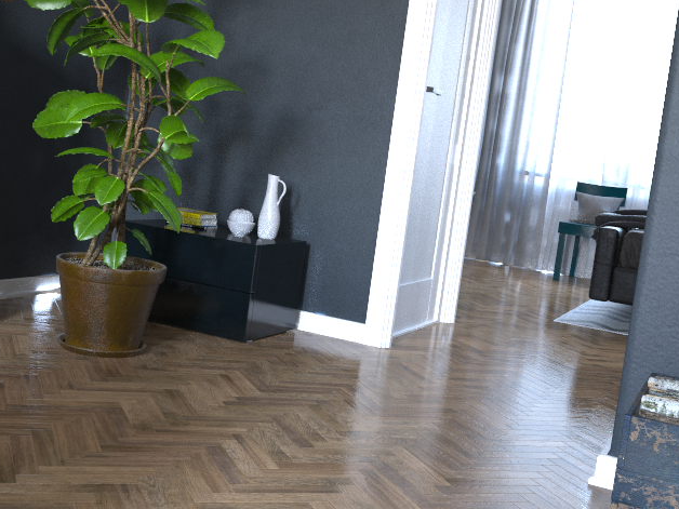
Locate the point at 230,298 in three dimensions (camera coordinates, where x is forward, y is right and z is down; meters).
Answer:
(3.72, -0.42, 0.17)

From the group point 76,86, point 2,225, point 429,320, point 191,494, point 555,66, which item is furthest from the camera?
point 555,66

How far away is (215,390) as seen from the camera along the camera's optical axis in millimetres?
2977

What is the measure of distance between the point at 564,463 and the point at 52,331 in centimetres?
185

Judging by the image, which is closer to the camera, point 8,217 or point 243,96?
point 8,217

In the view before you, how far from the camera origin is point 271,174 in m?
4.22

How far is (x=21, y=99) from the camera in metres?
3.85

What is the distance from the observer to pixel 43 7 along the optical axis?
131 inches

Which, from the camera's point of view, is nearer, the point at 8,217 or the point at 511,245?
the point at 8,217

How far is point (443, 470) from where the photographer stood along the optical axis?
8.27ft

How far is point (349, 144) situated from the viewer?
4.07 meters

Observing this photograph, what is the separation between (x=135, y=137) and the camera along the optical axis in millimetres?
3240

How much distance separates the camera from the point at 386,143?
13.1 feet

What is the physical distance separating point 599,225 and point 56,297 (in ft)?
10.5

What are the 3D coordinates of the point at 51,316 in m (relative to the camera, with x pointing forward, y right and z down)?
(3.73, -1.13, 0.24)

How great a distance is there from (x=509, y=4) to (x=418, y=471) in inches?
260

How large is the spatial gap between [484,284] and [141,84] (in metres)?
4.06

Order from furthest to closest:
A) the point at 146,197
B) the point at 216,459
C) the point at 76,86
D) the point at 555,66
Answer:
the point at 555,66
the point at 76,86
the point at 146,197
the point at 216,459

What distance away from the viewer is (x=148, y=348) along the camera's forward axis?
11.2ft

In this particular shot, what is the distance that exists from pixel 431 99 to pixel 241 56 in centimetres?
88

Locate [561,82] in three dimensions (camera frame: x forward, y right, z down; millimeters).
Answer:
(8168, 1880, -1459)

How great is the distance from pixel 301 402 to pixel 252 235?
1215 mm

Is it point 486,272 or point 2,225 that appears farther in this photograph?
point 486,272
